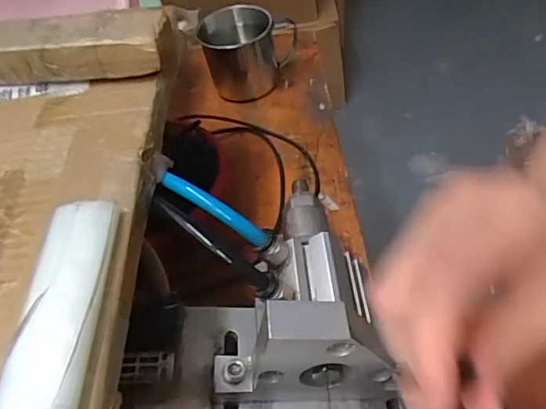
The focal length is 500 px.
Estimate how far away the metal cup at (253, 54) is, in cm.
50.2
